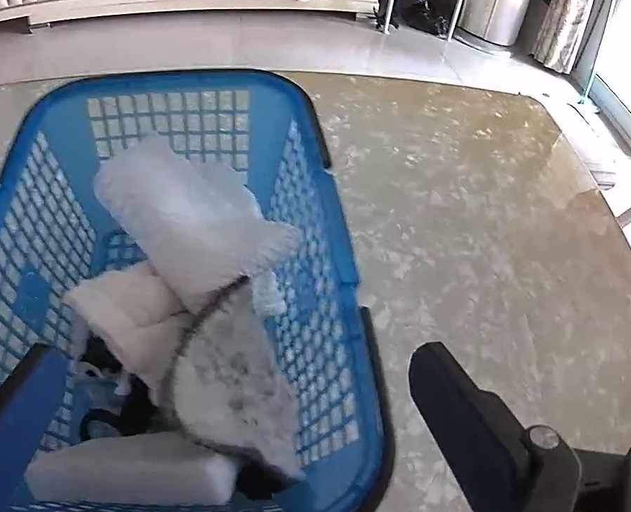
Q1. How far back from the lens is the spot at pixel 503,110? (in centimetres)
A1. 54.1 centimetres.

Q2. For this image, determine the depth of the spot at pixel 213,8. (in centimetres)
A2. 136.7 centimetres.

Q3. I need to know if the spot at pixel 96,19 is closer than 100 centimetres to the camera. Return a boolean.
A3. False

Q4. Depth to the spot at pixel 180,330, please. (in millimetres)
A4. 212 millimetres.

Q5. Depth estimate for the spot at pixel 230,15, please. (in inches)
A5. 56.0 inches.

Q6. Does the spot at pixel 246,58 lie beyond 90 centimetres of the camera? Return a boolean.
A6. True

